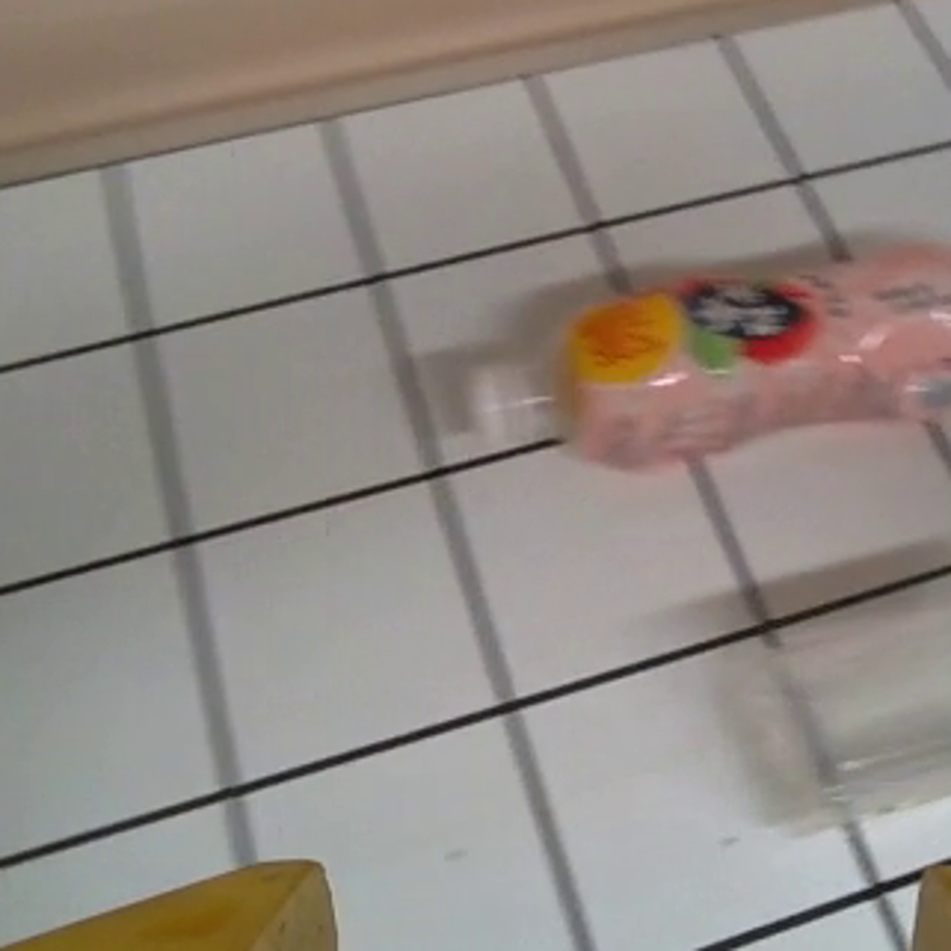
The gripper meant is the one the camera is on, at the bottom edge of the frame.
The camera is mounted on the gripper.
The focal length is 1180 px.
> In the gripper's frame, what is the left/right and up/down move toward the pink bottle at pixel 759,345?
53 millimeters to the right / 68 millimeters down
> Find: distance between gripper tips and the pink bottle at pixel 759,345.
346 millimeters
